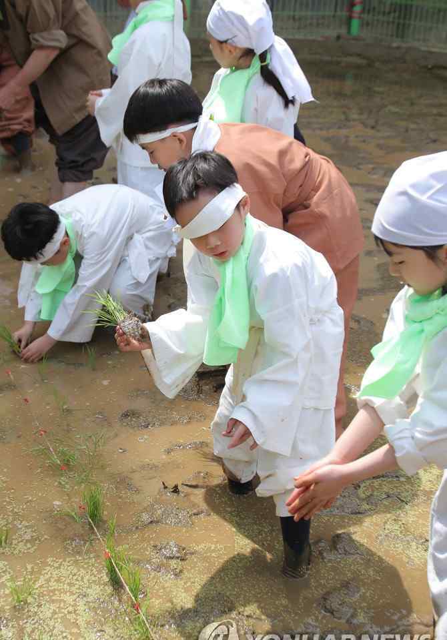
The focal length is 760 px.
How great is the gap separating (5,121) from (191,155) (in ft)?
11.3

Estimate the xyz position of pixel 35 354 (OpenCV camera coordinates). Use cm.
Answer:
(-90, 17, 364)

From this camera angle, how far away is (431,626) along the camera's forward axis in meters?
2.28

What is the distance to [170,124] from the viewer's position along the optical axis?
272cm

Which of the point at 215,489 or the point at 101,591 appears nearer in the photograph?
the point at 101,591

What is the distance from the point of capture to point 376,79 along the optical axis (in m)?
9.32

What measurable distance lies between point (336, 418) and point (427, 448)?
132 cm

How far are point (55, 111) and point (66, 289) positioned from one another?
1552 mm

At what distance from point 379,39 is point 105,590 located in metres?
9.94

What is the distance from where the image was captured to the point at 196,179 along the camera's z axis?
7.18 ft

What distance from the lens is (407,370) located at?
6.05ft

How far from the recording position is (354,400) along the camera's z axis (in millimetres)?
3451

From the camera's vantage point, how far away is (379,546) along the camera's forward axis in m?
2.58

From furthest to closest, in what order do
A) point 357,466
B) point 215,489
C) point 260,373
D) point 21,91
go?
1. point 21,91
2. point 215,489
3. point 260,373
4. point 357,466

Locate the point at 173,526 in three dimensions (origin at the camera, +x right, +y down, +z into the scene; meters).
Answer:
(-0.17, 0.71, 2.63)

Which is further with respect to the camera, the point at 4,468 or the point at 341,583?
the point at 4,468

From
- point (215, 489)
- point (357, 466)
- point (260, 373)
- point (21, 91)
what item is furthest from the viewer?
point (21, 91)

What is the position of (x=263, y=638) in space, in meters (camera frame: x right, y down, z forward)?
(0.12, 0.93, 2.22)

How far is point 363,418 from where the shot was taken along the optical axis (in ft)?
6.34

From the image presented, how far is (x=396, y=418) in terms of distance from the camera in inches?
75.2

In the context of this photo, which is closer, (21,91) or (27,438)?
(27,438)

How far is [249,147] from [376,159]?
413cm

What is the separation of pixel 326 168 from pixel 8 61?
324 cm
